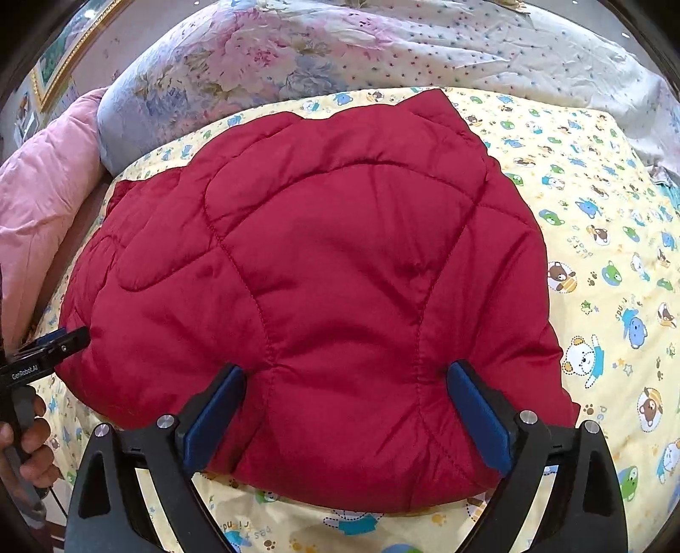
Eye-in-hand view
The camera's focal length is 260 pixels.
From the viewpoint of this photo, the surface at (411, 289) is 10.4 cm away.
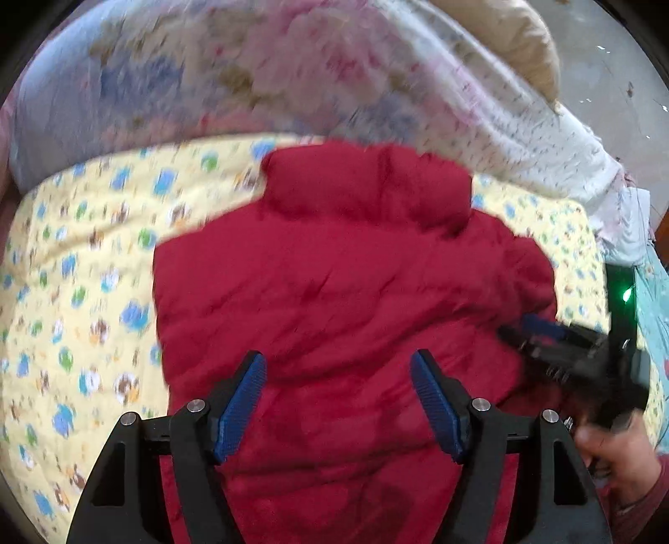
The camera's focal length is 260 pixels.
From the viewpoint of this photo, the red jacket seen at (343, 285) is 20.1 cm away.
